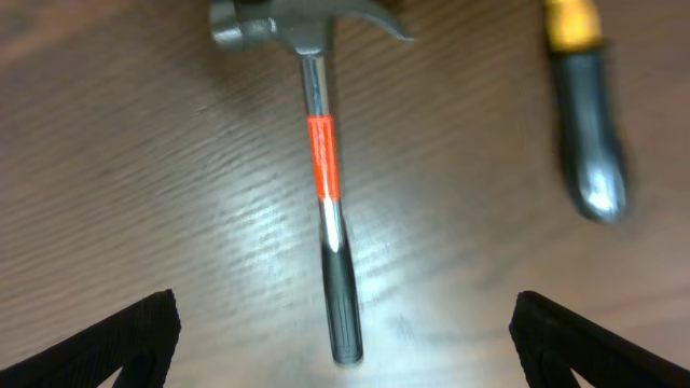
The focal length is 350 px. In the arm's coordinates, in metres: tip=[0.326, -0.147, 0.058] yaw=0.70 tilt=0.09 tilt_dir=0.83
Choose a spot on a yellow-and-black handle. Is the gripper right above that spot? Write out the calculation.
Yellow-and-black handle: at (593, 162)
Going straight down, the gripper lands at: (329, 211)
Offset right in the picture ≈ 0.102 m
Offset up in the picture ≈ 0.026 m
Picture right, in the arm's axes = (cos(yaw), sin(yaw)) = (cos(0.70), sin(0.70)) = (0.765, 0.644)
Picture up, in the arm's axes = (-sin(yaw), cos(yaw)) = (-0.644, 0.765)
Move = offset right * picture right + offset up * picture up = 0.102 * (0.765, 0.644) + 0.026 * (-0.644, 0.765) = (0.061, 0.086) m
Target = tip + move = (0.326, -0.147) + (0.061, 0.086) = (0.387, -0.061) m
Distance to move = sqrt(0.061^2 + 0.086^2) = 0.105 m
Lined up (within 0.02 m)? 0.105 >= 0.02, so no
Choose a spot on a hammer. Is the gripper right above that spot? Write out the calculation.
Hammer: at (293, 22)
Going straight down, the gripper lands at: (329, 211)
Offset right in the picture ≈ -0.013 m
Offset up in the picture ≈ 0.075 m
Picture right, in the arm's axes = (cos(yaw), sin(yaw)) = (cos(0.70), sin(0.70)) = (0.765, 0.644)
Picture up, in the arm's axes = (-sin(yaw), cos(yaw)) = (-0.644, 0.765)
Move = offset right * picture right + offset up * picture up = -0.013 * (0.765, 0.644) + 0.075 * (-0.644, 0.765) = (-0.058, 0.049) m
Target = tip + move = (0.326, -0.147) + (-0.058, 0.049) = (0.268, -0.098) m
Distance to move = sqrt((-0.058)^2 + 0.049^2) = 0.076 m
Lined up (within 0.02 m)? 0.076 >= 0.02, so no
